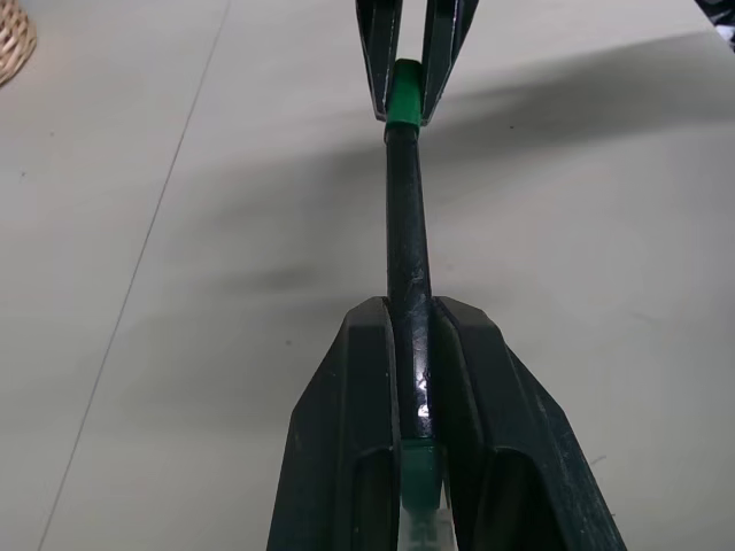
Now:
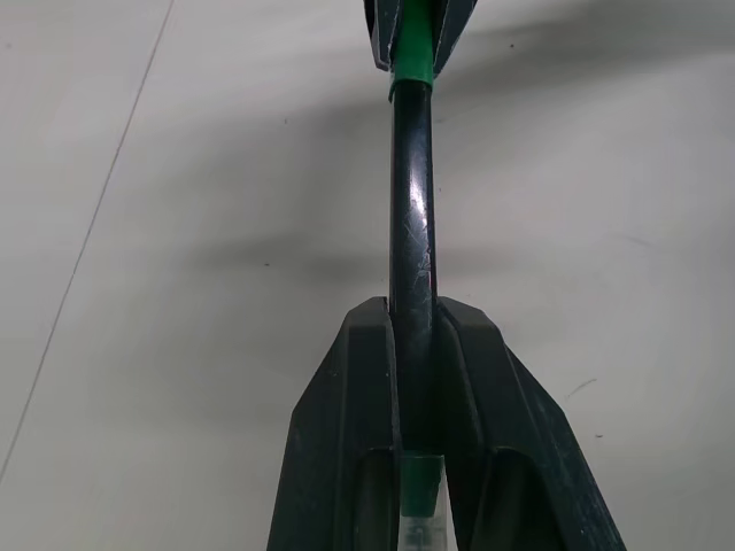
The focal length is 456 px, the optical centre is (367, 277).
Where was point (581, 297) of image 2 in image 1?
[577, 355]
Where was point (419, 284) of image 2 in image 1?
moved
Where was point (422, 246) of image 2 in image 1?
moved
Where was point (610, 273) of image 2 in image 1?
[604, 331]
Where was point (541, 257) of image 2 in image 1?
[538, 316]
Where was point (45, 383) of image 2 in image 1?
[69, 443]
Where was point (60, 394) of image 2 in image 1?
[82, 453]
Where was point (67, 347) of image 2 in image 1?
[90, 406]
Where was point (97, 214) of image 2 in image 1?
[120, 277]
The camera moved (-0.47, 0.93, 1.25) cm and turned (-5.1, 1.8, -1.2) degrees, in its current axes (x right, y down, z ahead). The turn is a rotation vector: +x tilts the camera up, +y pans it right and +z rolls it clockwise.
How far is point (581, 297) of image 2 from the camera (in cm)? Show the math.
Same point in image 1: (577, 355)
Lens distortion: small
Without the rotation = (577, 355) rotated by (5.1, -1.8, 1.2) degrees = (556, 317)
Shift in x = 556 - 581 = -25 px
Pixels from centre = 556 - 367 = 189 px
Depth = (focal length * move right - pixels from centre * move ahead) / shift = (456 * (-0.47) - 189 * 1.25) / (-25) = (-214.32 - 236.25) / (-25) = -450.57 / (-25) = 18.0 cm
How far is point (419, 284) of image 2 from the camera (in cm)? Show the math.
Same point in image 1: it moved, so can't triangulate
Depth ~ 8.9 cm
